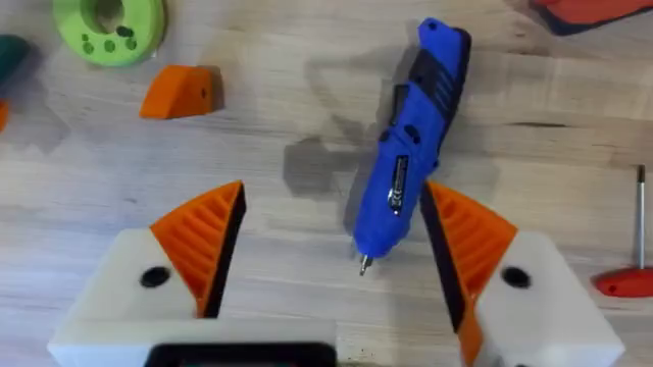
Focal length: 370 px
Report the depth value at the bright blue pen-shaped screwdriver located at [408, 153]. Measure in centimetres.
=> 30.2 cm or so.
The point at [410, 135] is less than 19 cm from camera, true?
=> no
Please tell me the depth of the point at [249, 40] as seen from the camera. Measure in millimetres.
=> That's 327 mm.
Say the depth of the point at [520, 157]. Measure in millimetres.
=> About 339 mm.
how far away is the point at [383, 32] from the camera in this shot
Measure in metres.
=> Around 0.321 m.
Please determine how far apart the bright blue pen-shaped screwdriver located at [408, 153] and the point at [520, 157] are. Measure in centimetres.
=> I'd say 11.6 cm.
